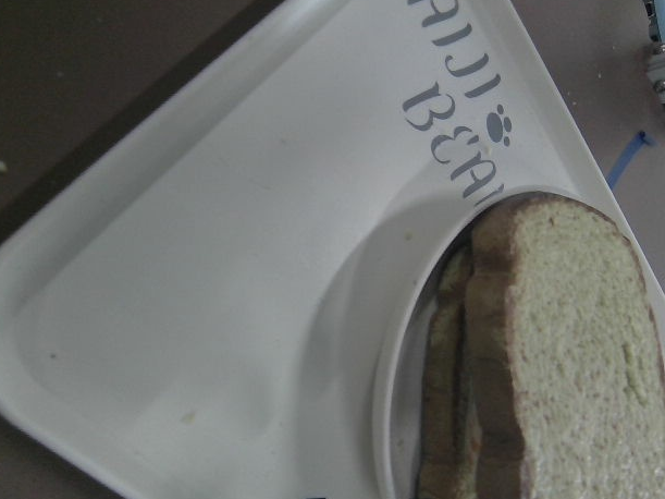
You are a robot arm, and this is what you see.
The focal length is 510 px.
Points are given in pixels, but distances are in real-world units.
Tell me the distance between the spot at pixel [411, 142] and the spot at pixel [416, 221].
Answer:
0.036m.
Distance from camera to the spot at pixel [380, 55]: does it exceed 0.52m?
Answer:
No.
Give me the depth of the spot at pixel [594, 55].
Answer:
0.329m.
Could you estimate how far the spot at pixel [407, 218] is from the camera?
Answer:
0.212m.
Compared with the spot at pixel [280, 287], is the spot at pixel [475, 38] farther from the camera?
Answer:
Yes.
How far from the camera would you say the spot at pixel [416, 221] is?
Answer:
0.213m.
Is the spot at pixel [411, 142] out past 0.1m from the camera?
Answer:
Yes.
